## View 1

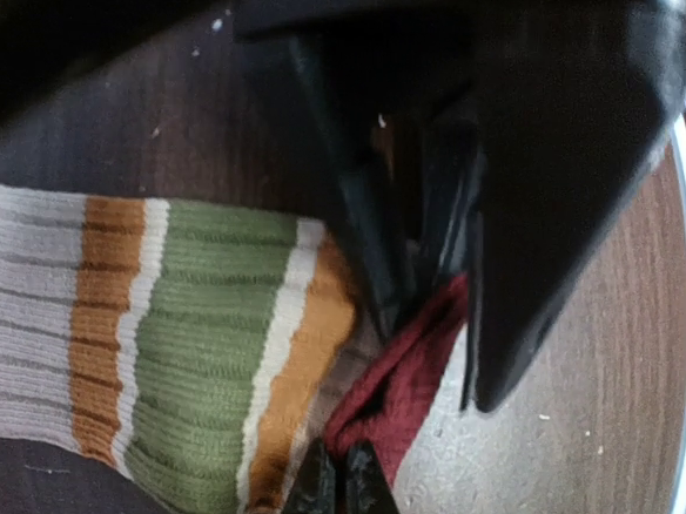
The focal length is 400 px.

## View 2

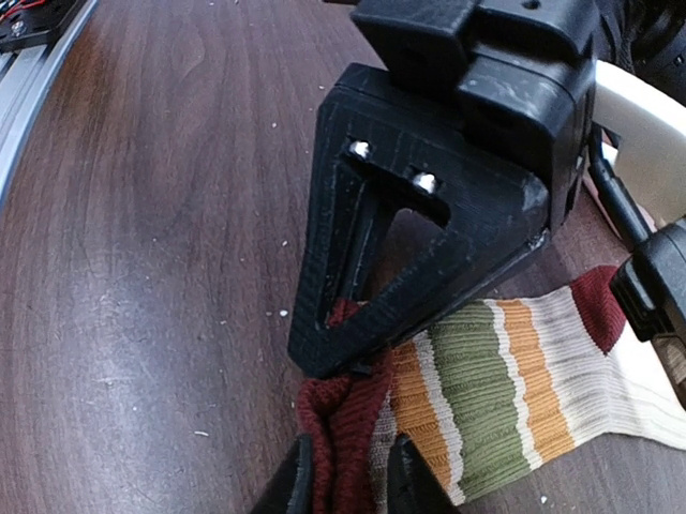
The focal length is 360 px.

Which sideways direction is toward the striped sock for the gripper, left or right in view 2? right
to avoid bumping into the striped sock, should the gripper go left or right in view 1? right
